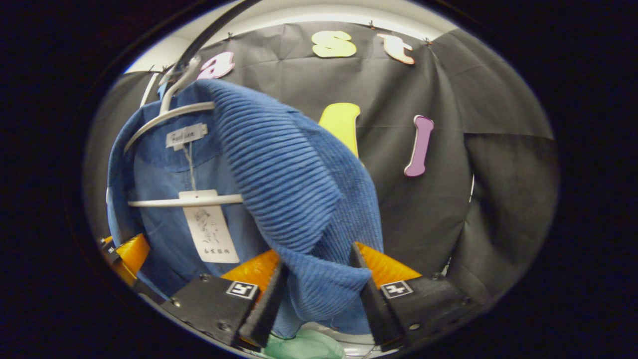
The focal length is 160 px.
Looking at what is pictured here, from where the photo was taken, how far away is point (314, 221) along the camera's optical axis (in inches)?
3.54

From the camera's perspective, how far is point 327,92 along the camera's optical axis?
1.605 ft

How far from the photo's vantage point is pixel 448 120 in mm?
517

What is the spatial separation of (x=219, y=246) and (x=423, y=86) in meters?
0.890

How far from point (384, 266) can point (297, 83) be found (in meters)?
0.632

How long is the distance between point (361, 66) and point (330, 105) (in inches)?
10.84

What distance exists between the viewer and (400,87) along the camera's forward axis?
19.19 inches

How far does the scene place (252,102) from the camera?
0.076 metres

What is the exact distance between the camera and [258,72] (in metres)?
0.454

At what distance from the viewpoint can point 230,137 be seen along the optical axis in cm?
7.3

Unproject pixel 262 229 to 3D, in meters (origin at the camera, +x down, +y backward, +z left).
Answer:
(0.031, -0.088, 0.035)

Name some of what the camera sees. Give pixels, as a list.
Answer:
- laundry hamper (304,346)
- hanger (170,114)

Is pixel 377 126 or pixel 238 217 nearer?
pixel 238 217

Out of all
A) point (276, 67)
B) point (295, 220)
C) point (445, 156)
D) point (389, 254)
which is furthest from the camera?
point (389, 254)

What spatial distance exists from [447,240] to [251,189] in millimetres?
984

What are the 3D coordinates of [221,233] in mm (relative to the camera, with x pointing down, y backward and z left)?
(52, -118, 91)

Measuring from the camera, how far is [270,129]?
79mm

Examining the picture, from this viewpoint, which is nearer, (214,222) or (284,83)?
(214,222)
